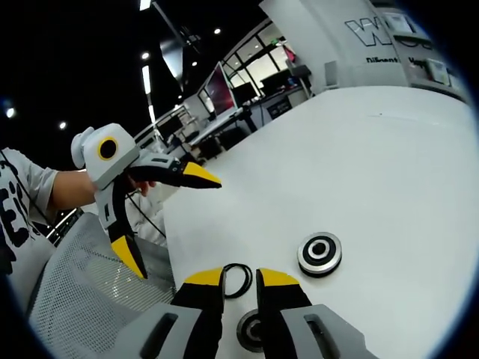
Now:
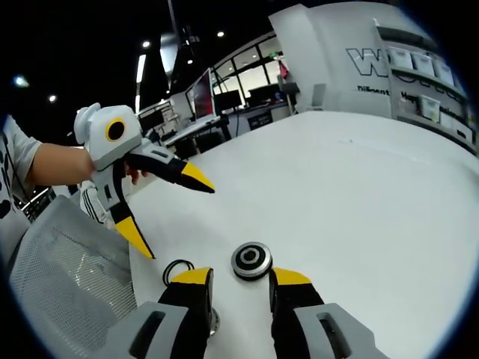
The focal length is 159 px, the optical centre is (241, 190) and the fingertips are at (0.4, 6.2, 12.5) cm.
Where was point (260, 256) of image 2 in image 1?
[330, 249]
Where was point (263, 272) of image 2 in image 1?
[334, 267]
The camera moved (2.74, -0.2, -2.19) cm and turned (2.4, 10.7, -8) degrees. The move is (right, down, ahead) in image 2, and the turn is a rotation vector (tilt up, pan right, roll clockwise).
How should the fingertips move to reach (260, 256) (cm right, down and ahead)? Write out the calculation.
In image 1: (330, 249)
Lens distortion: too large to triangulate
Depth ≈ 14.7 cm
Right of the camera ≈ 1.9 cm
Down from the camera ≈ 6.6 cm
Offset = (right, down, depth) - fingertips = (1.9, 6.6, 14.7) - (0.4, 6.2, 12.5) = (1.5, 0.4, 2.2) cm
If I closed now, would that point be between the fingertips? no
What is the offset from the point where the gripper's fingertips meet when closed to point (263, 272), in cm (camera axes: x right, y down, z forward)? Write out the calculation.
In image 1: (334, 267)
Lens distortion: too large to triangulate
Depth ≈ 14.0 cm
Right of the camera ≈ 2.2 cm
Down from the camera ≈ 8.0 cm
Offset = (right, down, depth) - fingertips = (2.2, 8.0, 14.0) - (0.4, 6.2, 12.5) = (1.8, 1.8, 1.5) cm
If I closed now, would that point be between the fingertips? no
